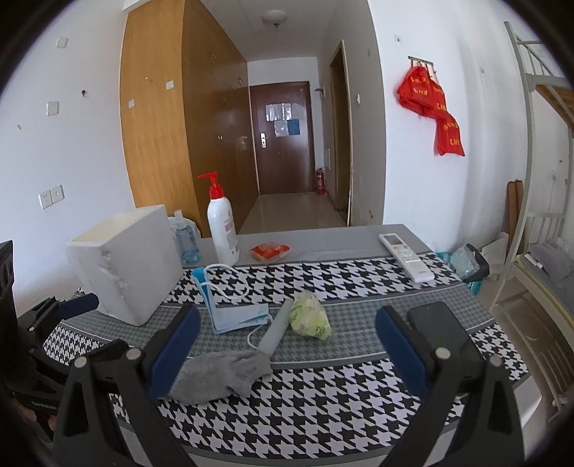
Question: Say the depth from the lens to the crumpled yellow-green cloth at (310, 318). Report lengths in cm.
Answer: 27.3 cm

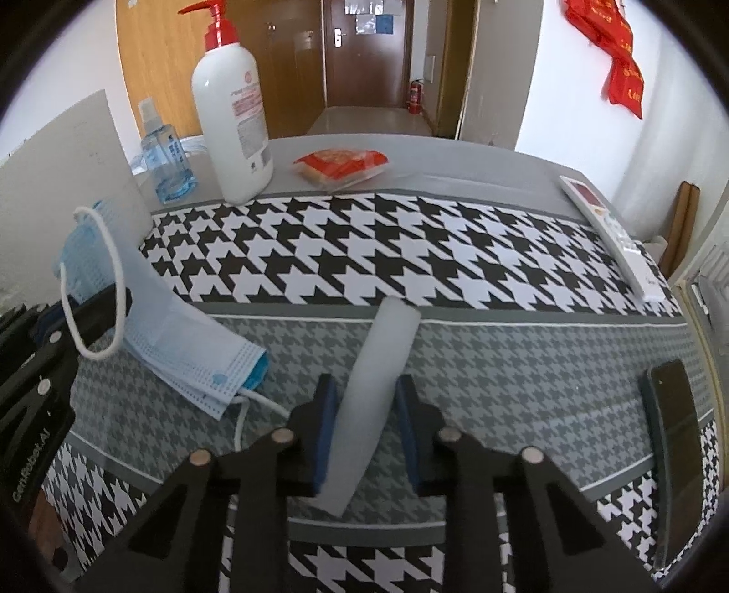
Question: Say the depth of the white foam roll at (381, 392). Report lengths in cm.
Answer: 11.9 cm

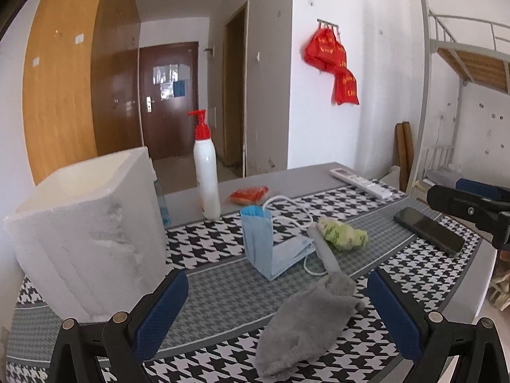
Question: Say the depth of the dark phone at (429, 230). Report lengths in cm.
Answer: 35.0 cm

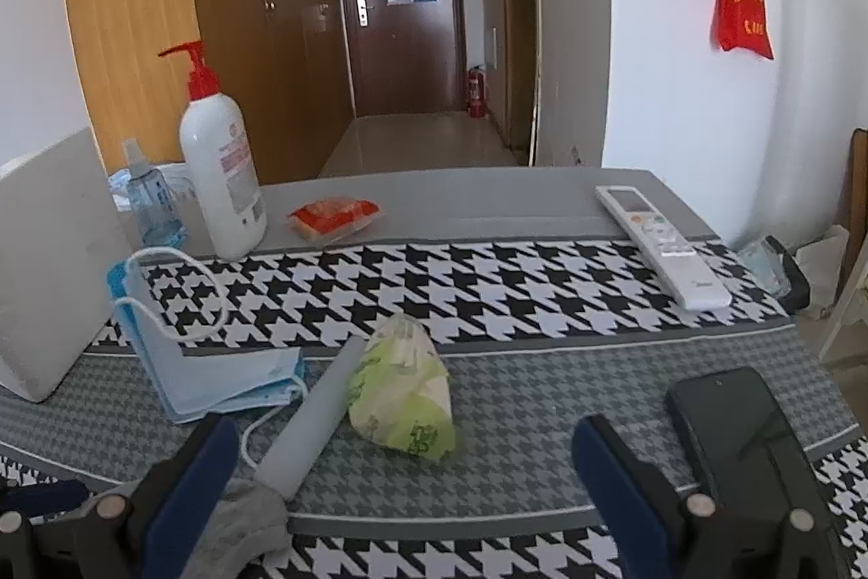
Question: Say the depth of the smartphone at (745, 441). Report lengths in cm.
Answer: 15.8 cm

